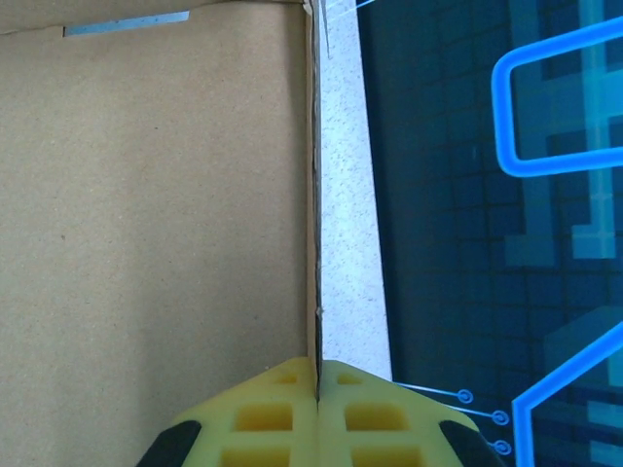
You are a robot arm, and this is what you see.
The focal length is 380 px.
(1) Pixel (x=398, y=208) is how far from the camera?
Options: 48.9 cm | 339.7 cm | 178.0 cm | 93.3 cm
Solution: 48.9 cm
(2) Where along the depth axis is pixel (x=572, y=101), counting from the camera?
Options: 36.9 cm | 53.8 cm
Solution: 36.9 cm
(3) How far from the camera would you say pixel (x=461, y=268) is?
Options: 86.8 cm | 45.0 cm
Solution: 45.0 cm
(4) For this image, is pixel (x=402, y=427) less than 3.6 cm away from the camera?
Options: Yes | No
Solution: No
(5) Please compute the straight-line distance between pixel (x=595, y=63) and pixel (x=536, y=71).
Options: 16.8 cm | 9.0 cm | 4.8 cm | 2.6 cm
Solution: 4.8 cm
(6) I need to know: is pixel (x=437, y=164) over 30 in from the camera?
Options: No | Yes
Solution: No
